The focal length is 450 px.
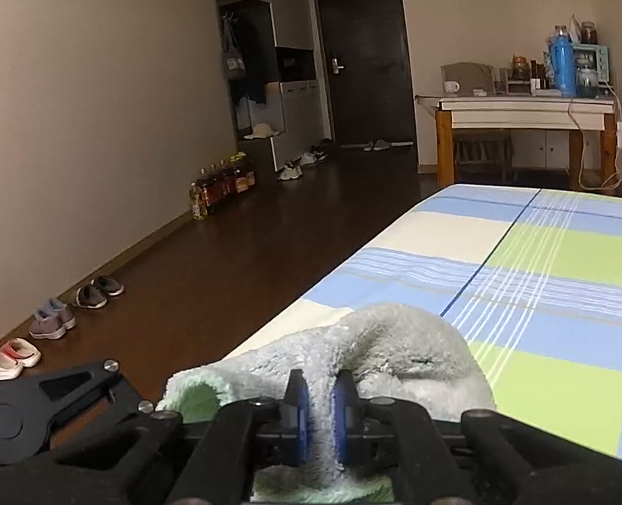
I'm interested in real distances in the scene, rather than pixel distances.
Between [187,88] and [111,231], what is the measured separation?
1.354m

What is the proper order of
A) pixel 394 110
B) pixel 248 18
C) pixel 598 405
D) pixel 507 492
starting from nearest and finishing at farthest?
pixel 507 492
pixel 598 405
pixel 248 18
pixel 394 110

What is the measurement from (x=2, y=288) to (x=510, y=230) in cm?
220.5

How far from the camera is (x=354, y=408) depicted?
98mm

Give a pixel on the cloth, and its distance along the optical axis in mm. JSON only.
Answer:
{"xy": [391, 352], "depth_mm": 150}

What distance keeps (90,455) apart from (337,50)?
537.5 centimetres

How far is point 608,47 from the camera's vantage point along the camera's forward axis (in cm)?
258.3

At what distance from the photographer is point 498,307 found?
382mm

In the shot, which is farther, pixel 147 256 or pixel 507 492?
pixel 147 256

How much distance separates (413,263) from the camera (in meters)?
0.502

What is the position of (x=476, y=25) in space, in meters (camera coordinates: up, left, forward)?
(1.898, -1.346, 3.167)

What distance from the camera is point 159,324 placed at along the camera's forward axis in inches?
72.69

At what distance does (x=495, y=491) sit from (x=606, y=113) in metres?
2.473

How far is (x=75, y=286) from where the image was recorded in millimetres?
2274

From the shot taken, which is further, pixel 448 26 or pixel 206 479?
pixel 448 26

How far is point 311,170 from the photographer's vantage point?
4318mm

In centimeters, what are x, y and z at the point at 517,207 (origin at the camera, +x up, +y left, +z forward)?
(7.3, -31.7, 63.4)

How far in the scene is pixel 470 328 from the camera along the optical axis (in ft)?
1.181

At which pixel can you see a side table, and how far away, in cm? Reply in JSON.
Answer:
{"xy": [528, 113], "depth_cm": 200.6}
